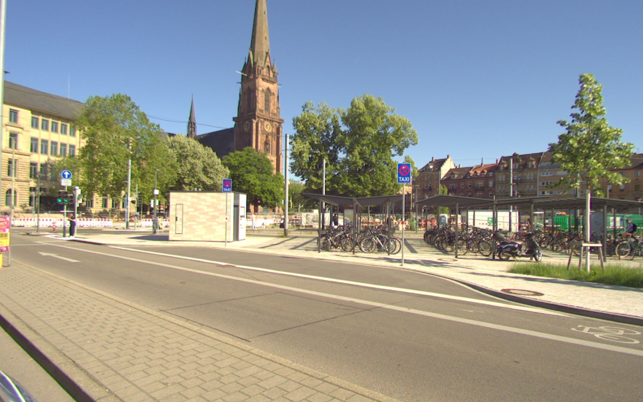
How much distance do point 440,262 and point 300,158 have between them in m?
46.7

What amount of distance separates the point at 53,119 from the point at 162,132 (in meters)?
23.4

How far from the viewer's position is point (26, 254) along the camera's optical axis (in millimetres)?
15124

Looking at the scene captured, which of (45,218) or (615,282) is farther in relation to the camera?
(45,218)

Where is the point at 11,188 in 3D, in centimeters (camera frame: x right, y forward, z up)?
(-4356, 5546, 174)

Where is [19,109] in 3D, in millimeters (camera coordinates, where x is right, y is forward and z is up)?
(-51346, 67065, 15056)

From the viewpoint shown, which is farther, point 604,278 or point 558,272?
point 558,272

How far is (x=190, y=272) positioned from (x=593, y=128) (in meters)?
12.4

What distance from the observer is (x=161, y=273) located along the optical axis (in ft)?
34.0

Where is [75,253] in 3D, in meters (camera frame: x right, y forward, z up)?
(-10.14, 16.18, -2.09)

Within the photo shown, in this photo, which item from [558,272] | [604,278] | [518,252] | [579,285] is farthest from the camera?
[518,252]

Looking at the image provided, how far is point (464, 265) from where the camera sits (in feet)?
45.4

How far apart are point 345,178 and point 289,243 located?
3766 cm

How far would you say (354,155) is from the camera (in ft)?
189

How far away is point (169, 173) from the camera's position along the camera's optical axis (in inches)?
2676

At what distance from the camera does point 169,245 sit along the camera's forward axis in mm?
20064

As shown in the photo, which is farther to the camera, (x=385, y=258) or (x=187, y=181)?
(x=187, y=181)

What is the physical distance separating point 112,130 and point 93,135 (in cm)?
362

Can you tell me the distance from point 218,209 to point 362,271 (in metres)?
13.2

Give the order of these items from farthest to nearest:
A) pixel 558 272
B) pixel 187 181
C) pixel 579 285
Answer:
pixel 187 181, pixel 558 272, pixel 579 285

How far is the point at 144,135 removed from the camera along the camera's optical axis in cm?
6377

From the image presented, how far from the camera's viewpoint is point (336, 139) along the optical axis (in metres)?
59.3

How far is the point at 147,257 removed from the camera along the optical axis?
14.7m
